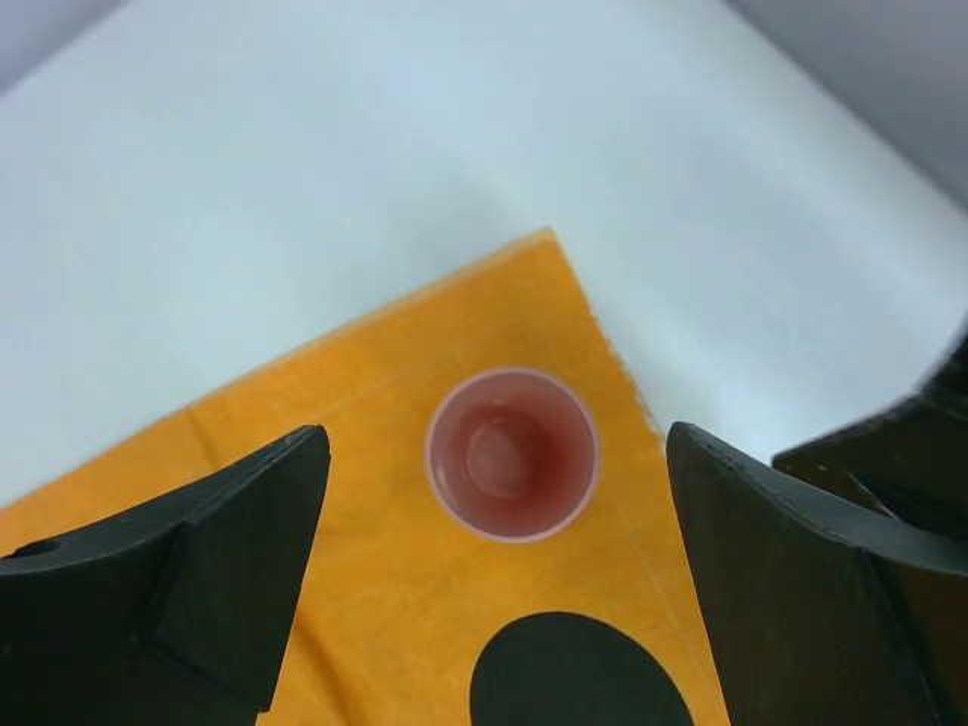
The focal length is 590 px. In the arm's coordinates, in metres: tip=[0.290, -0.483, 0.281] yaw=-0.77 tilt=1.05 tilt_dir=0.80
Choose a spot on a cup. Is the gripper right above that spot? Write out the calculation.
Cup: at (513, 456)
Spot straight below the gripper: (500, 461)
Error right in the image: about 0.009 m
Error up in the image: about 0.005 m
Image right, in the arm's axes = (cos(yaw), sin(yaw)) = (cos(-0.77), sin(-0.77)) = (0.718, -0.696)
Image up, in the arm's axes = (-sin(yaw), cos(yaw)) = (0.696, 0.718)
Move = error right * image right + error up * image up = 0.009 * (0.718, -0.696) + 0.005 * (0.696, 0.718) = (0.010, -0.003) m
Target = tip + move = (0.290, -0.483) + (0.010, -0.003) = (0.300, -0.486) m
Distance to move = sqrt(0.010^2 + (-0.003)^2) = 0.010 m
Lined up (within 0.02 m)? 0.010 < 0.02, so yes
